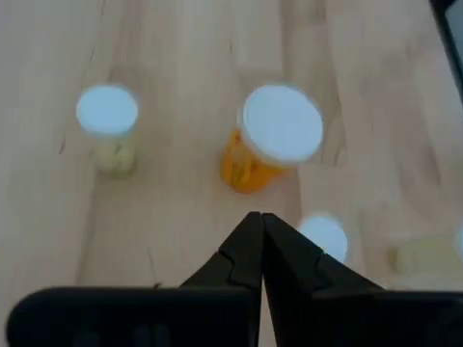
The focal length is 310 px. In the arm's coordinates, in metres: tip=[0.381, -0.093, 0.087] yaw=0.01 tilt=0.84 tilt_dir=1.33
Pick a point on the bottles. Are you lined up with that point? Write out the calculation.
Bottles: pixel (325, 237)
Going straight down, the gripper lands at: (213, 273)
Gap right in the picture: about 0.042 m
Gap up in the picture: about 0.010 m
Picture right, in the arm's axes = (cos(yaw), sin(yaw)) = (cos(0.01), sin(0.01)) = (1.000, 0.010)
Picture up, in the arm's axes = (-sin(yaw), cos(yaw)) = (-0.010, 1.000)
Move = gap right * picture right + gap up * picture up = 0.042 * (1.000, 0.010) + 0.010 * (-0.010, 1.000) = (0.042, 0.010) m
Target = tip + move = (0.381, -0.093) + (0.042, 0.010) = (0.423, -0.083) m
Length of the move = sqrt(0.042^2 + 0.010^2) = 0.043 m
Lined up (within 0.02 m)? 0.043 >= 0.02, so no
